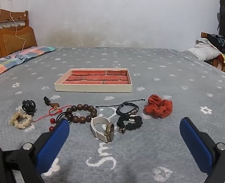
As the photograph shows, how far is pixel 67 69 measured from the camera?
838mm

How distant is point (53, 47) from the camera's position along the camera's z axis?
152.3 cm

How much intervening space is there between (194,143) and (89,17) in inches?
72.89

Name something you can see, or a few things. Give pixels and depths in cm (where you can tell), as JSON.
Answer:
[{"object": "wooden bead bracelet", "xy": [80, 113]}, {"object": "black scrunchie", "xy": [129, 122], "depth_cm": 36.5}, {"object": "rust scrunchie", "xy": [157, 109], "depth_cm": 37.0}, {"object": "cream scrunchie", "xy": [21, 120]}, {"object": "white watch", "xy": [101, 128], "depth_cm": 33.9}]

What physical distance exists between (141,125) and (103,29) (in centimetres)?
161.5

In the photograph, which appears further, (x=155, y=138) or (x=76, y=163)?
(x=155, y=138)

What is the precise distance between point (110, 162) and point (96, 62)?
0.876 m

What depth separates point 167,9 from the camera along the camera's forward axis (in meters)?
1.481

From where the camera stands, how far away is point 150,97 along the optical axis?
0.397 metres

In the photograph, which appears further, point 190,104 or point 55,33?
point 55,33

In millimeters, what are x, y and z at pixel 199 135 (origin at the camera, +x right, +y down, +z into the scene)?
(61, 34, 77)

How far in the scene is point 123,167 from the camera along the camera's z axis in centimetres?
22.9

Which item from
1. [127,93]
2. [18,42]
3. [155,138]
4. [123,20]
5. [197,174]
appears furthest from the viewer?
[123,20]

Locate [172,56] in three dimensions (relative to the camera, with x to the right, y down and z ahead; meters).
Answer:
(0.613, -0.351, 1.241)

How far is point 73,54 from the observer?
129.8 cm

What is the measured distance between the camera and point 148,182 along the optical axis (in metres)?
0.193

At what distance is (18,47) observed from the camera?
1.268 metres

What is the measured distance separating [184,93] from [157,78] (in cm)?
20.7
